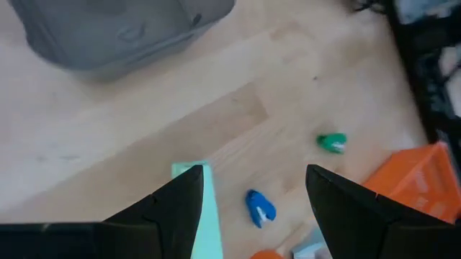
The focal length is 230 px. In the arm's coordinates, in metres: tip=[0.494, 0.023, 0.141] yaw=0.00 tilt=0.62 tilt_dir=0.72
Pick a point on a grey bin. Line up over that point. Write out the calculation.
Grey bin: pixel (101, 37)
Where the gripper would land: (177, 157)
Gap right in the picture ≈ -0.068 m
Gap up in the picture ≈ 0.108 m
Picture right, in the arm's axes = (cos(yaw), sin(yaw)) = (cos(0.00), sin(0.00)) = (1.000, 0.000)
Picture up, in the arm's axes = (-sin(yaw), cos(yaw)) = (0.000, 1.000)
Move = gap right × picture right + gap up × picture up = -0.068 × (1.000, 0.000) + 0.108 × (0.000, 1.000) = (-0.068, 0.108) m
Target = tip + move = (0.494, 0.023) + (-0.068, 0.108) = (0.426, 0.131) m
Length of the move = √((-0.068)² + 0.108²) = 0.128 m
Already lined up (within 0.02 m)? 0.128 ≥ 0.02, so no
